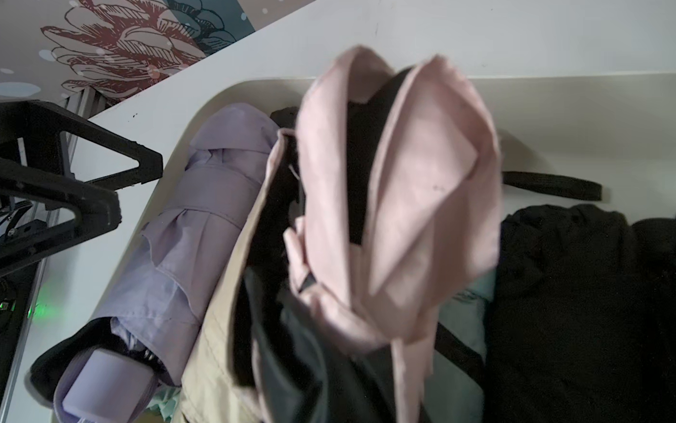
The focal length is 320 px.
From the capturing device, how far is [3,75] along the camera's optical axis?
46.5 centimetres

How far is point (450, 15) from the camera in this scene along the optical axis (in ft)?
1.021

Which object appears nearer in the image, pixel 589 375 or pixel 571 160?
pixel 589 375

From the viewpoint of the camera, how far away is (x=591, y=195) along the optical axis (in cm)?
20.3

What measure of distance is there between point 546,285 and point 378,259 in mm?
119

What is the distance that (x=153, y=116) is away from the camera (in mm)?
414

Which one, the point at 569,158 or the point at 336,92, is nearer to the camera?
the point at 336,92

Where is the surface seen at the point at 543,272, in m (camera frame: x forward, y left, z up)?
(0.150, -0.095, -0.026)

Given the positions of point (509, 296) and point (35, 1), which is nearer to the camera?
point (509, 296)

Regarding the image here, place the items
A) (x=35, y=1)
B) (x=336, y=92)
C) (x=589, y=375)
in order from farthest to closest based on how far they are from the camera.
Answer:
(x=35, y=1) > (x=589, y=375) > (x=336, y=92)

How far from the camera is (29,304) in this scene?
35.5cm

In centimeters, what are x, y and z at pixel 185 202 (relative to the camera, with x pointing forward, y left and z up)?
(18.4, 8.6, 0.5)

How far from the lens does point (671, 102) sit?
0.522 feet

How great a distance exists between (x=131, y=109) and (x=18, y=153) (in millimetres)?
273

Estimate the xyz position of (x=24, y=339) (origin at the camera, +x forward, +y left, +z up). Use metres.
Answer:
(0.338, 0.321, -0.121)

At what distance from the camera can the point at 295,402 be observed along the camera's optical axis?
2.44 inches

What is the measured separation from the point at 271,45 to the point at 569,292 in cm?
37.6

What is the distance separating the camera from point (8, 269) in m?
0.133

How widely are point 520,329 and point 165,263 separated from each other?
6.57 inches

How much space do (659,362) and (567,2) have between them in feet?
0.901

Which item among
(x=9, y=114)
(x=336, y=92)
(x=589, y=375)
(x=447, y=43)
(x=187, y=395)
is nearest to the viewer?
(x=336, y=92)

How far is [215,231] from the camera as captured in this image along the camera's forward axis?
17.7 centimetres

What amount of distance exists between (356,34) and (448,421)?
0.334 m
